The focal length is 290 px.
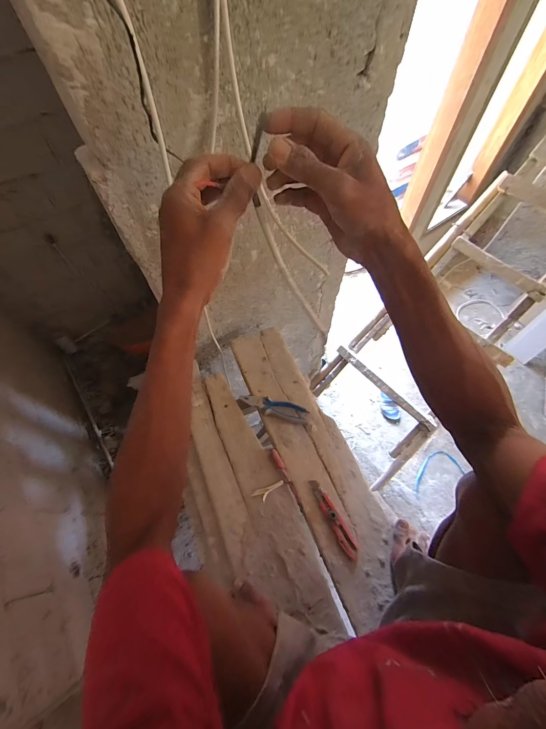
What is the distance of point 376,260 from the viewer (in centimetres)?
28.3

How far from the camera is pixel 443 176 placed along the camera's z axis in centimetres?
178.1

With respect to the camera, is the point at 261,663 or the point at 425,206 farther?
the point at 425,206

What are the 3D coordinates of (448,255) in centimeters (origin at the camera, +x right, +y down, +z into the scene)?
(86.7, -53.9, 143.9)

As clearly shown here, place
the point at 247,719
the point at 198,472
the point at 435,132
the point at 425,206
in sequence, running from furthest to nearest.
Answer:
the point at 425,206
the point at 435,132
the point at 198,472
the point at 247,719

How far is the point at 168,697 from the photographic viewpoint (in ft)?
0.601

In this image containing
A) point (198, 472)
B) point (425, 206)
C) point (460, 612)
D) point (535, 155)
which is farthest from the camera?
point (425, 206)

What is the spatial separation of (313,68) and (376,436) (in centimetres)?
182.9

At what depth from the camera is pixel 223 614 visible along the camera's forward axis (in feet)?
0.894

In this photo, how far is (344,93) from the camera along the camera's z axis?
0.624 meters

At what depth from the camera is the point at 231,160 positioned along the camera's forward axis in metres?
0.259

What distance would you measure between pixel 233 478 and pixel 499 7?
2098 mm

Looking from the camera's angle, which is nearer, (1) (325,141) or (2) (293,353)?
(1) (325,141)

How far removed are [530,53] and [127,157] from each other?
2617 mm

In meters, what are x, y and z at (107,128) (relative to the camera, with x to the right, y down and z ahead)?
(-0.241, -0.343, 0.426)

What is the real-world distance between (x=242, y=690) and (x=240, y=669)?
0.043 ft

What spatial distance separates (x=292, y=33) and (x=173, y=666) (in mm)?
819

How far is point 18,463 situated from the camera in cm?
129.0

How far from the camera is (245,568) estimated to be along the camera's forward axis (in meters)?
0.618

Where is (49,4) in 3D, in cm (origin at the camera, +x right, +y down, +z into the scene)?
(-24.5, -39.4, 32.0)

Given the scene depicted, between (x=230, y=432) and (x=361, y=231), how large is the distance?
2.017 ft

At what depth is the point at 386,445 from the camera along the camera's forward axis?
1883 mm

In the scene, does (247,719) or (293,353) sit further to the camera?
(293,353)
